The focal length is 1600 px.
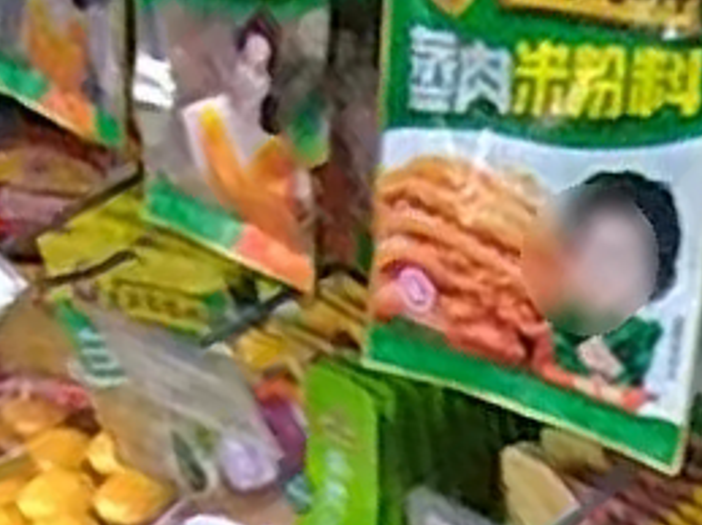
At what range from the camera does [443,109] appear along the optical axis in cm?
54.2

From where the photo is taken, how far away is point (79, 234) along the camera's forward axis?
2.699 feet

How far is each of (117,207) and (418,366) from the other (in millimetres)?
293

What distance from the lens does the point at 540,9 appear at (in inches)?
19.94

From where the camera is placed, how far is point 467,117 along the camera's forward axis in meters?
0.541

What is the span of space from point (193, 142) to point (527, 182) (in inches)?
6.62

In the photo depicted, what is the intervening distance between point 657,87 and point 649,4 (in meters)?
0.026

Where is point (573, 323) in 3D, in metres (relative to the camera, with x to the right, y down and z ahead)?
(0.074, 0.020, 0.531)

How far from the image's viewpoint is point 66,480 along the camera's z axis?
3.399ft

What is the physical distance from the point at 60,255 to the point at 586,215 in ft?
1.247

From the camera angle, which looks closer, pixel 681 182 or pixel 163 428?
pixel 681 182

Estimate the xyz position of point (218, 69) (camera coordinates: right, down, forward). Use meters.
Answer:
(-0.051, -0.074, 0.622)

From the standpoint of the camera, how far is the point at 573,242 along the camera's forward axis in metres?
0.525

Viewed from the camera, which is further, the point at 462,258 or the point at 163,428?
the point at 163,428

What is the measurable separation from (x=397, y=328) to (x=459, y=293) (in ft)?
0.126

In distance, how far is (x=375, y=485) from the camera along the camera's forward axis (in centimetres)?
68.6

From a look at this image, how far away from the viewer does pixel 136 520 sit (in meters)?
0.991

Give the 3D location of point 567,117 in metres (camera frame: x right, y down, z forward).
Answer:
(0.069, -0.046, 0.509)

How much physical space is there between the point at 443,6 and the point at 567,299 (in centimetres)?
10.4

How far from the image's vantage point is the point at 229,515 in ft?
2.471
